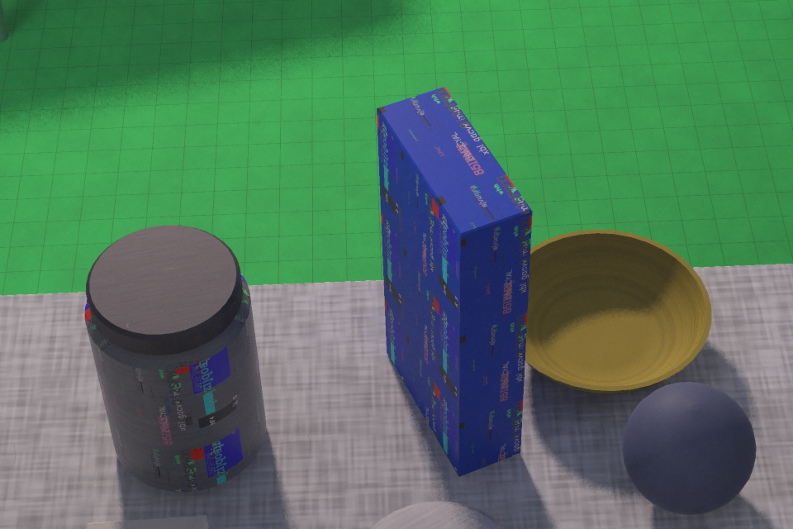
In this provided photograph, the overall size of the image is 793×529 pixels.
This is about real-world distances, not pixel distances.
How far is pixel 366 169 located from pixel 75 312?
1.02 metres

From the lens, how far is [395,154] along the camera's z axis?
0.85 metres

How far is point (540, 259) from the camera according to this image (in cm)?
100.6

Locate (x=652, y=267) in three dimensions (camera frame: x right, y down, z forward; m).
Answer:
(0.144, 0.002, 1.006)

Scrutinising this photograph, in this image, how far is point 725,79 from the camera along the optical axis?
210.5 cm

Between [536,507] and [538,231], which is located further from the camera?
[538,231]

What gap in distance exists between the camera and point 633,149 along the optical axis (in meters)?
2.03

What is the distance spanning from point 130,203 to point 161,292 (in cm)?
115.0

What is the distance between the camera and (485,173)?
822 millimetres

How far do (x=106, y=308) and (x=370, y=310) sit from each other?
0.20m

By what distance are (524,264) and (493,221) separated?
0.04 m

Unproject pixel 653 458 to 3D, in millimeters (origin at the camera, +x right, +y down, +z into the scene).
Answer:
(126, 95, 876)

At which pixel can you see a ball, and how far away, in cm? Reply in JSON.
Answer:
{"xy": [689, 448], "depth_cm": 86.9}

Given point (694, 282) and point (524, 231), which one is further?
point (694, 282)

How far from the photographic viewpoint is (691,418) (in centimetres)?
87.3

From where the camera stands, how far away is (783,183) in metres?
1.99

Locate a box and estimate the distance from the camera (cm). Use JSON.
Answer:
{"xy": [454, 277], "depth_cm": 82.5}

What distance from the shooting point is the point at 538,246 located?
3.295 ft

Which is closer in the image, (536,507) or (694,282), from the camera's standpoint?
(536,507)
